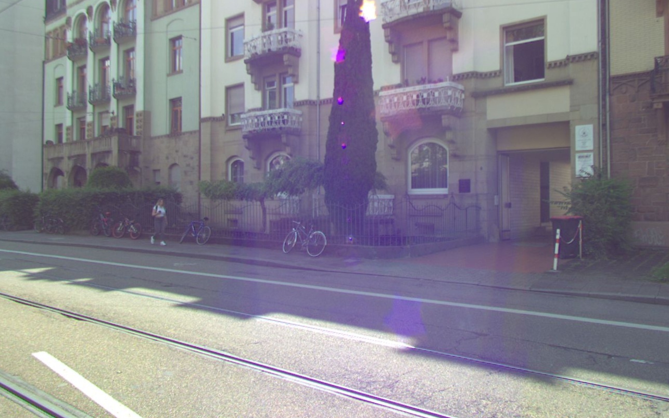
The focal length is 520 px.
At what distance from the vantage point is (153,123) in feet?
101

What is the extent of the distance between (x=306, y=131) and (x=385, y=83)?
4459 mm

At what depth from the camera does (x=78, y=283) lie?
1005cm

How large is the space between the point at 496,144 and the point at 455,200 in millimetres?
2413

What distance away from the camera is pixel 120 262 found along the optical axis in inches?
565

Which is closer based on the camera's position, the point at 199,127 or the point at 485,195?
the point at 485,195

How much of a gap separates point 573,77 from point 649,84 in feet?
6.88

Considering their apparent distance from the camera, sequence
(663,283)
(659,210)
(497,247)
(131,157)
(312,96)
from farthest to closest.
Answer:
(131,157)
(312,96)
(497,247)
(659,210)
(663,283)

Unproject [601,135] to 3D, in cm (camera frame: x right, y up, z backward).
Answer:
(809, 219, -1558)

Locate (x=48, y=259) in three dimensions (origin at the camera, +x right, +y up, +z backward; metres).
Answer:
(-8.15, -1.38, -14.97)

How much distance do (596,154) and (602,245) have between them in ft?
12.5

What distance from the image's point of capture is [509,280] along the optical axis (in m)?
10.5

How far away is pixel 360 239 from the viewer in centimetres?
1535

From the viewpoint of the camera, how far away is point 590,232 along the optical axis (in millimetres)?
13006

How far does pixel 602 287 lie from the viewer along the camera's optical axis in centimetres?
962

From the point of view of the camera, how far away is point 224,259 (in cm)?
1443

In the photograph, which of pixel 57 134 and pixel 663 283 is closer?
pixel 663 283

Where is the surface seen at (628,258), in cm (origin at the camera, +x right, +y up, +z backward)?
(732, -119, -1289)

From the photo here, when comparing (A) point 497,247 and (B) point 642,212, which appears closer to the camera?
(B) point 642,212

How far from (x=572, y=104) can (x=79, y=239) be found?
19896 mm

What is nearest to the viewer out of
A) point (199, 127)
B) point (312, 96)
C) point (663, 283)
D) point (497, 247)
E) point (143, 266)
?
point (663, 283)

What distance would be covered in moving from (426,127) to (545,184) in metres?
7.84

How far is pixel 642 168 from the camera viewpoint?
14987 millimetres
